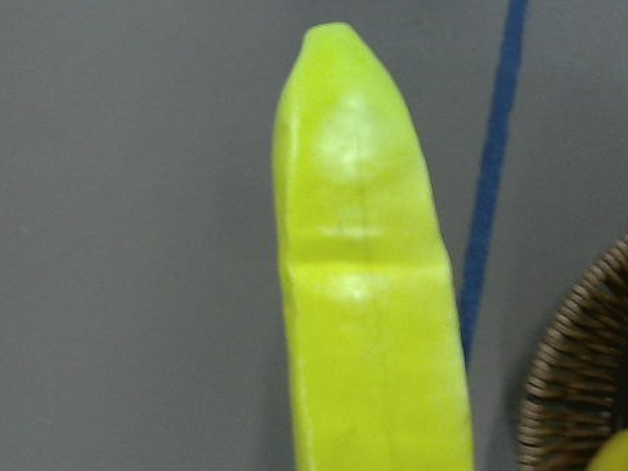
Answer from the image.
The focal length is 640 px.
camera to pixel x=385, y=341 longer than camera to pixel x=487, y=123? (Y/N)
N

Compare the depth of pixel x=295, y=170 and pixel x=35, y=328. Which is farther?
Between pixel x=295, y=170 and pixel x=35, y=328, the more distant from the lens is pixel x=35, y=328.

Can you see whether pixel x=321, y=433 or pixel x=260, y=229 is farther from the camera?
In this photo, of pixel x=321, y=433 and pixel x=260, y=229, the more distant one is pixel x=260, y=229.

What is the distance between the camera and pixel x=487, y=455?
Pixel x=487, y=455 lies at roughly 0.294m from the camera.

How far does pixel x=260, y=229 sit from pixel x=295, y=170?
The actual distance between pixel x=295, y=170 and pixel x=260, y=229 is close to 0.179m.

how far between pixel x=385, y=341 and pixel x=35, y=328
The real-world distance between pixel x=385, y=341 and pixel x=35, y=328 is approximately 0.272m.

